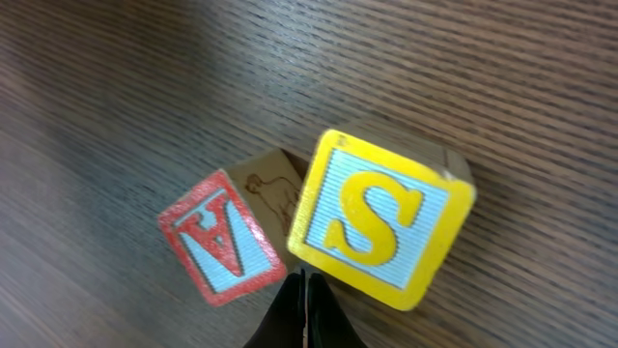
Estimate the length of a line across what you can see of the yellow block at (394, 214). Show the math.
Real span ~ 2.9 cm
Edges: (310, 169), (450, 244)
Apparent span = sqrt((450 - 310)**2 + (244 - 169)**2) = 159 px
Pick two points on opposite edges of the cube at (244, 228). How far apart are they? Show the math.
Real span ~ 2.9 cm
Edges: (213, 173), (275, 282)
Apparent span = sqrt((275 - 213)**2 + (282 - 173)**2) = 125 px
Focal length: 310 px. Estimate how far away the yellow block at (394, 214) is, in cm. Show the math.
Distance from the camera = focal length * real span / apparent span = 310 * 2.9 / 159 = 5.7 cm
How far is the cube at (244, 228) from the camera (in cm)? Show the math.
Distance from the camera = focal length * real span / apparent span = 310 * 2.9 / 125 = 7.2 cm
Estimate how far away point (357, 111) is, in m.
0.09
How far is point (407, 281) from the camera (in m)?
0.06
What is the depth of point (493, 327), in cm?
8.6
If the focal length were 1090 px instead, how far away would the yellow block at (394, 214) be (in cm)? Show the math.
Distance from the camera = focal length * real span / apparent span = 1090 * 2.9 / 159 = 19.9 cm
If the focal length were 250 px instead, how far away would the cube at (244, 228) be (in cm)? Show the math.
Distance from the camera = focal length * real span / apparent span = 250 * 2.9 / 125 = 5.8 cm
